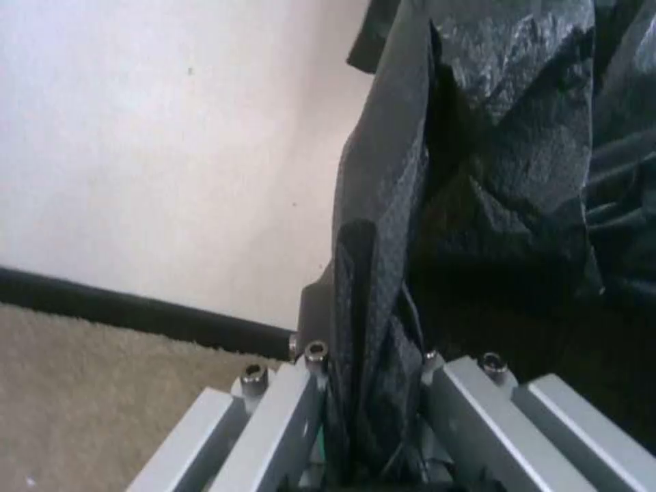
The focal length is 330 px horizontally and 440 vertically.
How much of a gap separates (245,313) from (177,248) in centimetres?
12.9

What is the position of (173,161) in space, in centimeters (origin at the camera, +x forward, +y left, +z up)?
(39.1, 18.5, 7.7)

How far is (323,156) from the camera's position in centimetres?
39.8

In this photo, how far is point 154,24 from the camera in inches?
12.49

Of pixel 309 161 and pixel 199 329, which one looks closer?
pixel 309 161

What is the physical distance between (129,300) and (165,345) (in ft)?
0.23

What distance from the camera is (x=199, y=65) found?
338mm

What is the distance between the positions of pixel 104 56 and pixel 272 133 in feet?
0.57

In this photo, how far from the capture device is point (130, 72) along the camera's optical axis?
0.34 m

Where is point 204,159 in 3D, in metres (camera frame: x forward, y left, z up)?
(0.392, 0.147, 0.079)

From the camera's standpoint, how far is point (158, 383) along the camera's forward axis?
464 mm

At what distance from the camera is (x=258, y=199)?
1.391 ft

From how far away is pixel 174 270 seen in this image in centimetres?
47.3

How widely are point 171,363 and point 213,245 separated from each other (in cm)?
15.3

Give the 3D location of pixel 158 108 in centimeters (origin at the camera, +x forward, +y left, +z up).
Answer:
(35.9, 18.6, 11.4)

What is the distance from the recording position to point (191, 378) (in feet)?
1.60

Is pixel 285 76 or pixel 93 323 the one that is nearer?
pixel 285 76

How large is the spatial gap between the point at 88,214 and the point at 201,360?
0.21m

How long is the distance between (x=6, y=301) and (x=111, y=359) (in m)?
0.14

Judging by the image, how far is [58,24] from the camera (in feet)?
1.03
